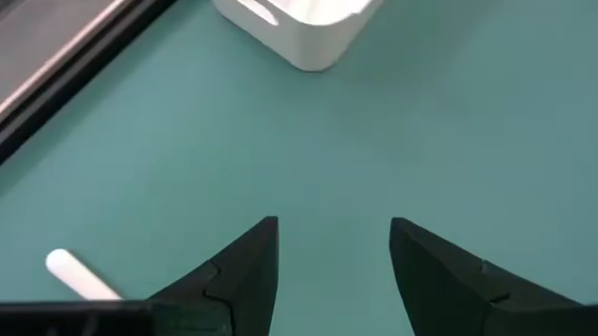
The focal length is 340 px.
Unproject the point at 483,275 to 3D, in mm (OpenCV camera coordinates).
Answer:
(37, 21, 67)

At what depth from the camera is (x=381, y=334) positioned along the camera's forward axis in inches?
9.10

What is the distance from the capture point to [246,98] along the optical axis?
0.264m

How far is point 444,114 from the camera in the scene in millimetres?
263

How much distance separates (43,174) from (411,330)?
28.7 cm

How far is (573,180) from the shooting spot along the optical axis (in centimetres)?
25.4

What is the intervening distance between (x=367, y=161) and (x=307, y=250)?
0.258 feet

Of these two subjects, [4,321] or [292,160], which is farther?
[292,160]

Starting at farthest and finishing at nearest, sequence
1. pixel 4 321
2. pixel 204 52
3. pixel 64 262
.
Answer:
pixel 204 52 → pixel 64 262 → pixel 4 321

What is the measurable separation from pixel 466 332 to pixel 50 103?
29.8 cm

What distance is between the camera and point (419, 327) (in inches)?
3.32

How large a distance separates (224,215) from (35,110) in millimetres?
158

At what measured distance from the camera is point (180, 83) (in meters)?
0.266

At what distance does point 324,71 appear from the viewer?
0.878 feet

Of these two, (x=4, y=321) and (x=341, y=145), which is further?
(x=341, y=145)

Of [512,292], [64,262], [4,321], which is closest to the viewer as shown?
[4,321]

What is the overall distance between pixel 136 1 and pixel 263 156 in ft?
0.521

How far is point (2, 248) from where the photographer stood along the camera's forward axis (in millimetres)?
240

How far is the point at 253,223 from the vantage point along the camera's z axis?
0.245 metres

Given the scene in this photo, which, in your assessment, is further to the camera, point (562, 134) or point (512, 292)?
point (562, 134)

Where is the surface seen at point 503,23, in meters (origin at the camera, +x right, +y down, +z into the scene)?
(0.171, -0.121, 0.281)

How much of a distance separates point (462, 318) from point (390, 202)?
0.186 m

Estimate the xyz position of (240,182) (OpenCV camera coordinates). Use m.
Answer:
(-0.042, 0.011, 0.251)
